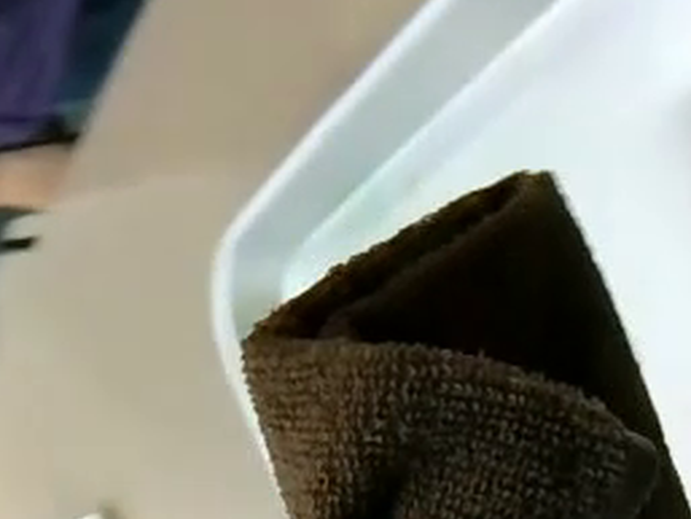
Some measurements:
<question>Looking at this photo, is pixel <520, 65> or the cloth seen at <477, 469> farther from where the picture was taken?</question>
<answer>Pixel <520, 65></answer>
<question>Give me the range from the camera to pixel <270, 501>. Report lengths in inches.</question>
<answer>17.8 inches</answer>
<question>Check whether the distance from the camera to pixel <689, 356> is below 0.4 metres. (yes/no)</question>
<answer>Yes</answer>
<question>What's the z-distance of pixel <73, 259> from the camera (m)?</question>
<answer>0.561 metres</answer>
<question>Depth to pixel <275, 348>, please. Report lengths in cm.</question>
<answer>13.0 centimetres</answer>
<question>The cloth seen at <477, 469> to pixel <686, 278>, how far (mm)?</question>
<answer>154 millimetres</answer>
